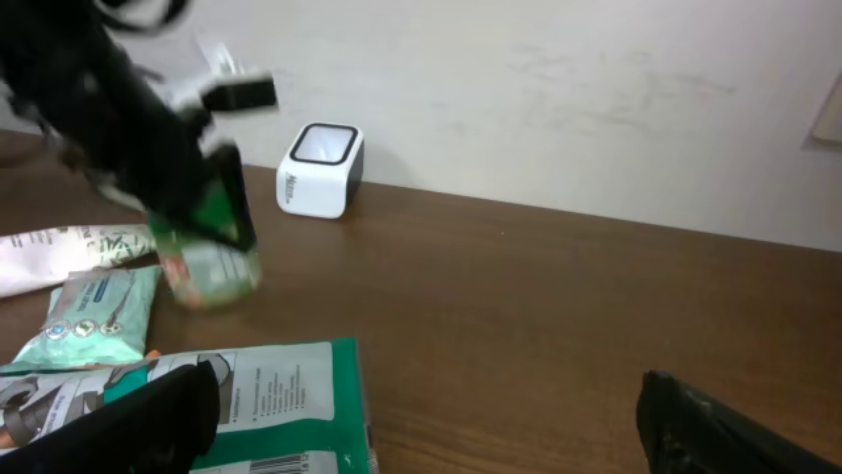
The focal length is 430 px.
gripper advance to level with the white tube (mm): 267
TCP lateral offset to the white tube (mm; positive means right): -339
